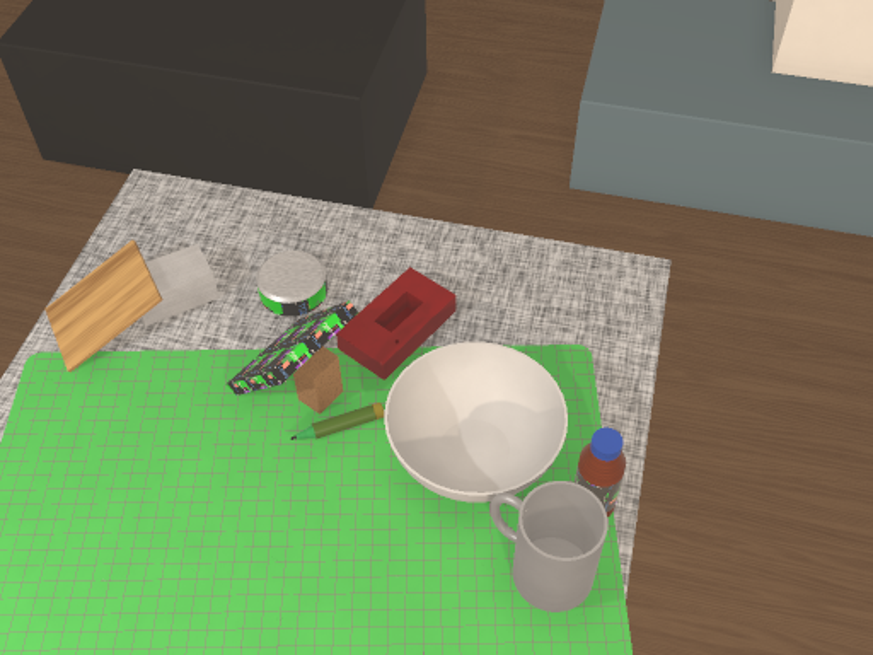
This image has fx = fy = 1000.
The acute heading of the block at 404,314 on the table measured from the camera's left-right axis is 51°.
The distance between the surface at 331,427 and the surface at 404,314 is 188 mm.
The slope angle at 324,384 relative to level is 90°.
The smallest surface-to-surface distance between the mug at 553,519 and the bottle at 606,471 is 30 mm.
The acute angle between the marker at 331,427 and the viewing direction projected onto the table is 70°.
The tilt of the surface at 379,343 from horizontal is 0°.
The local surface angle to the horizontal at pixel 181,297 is 90°.
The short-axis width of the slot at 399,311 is 27 mm.
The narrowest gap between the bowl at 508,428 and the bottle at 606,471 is 20 mm.
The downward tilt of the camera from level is 51°.
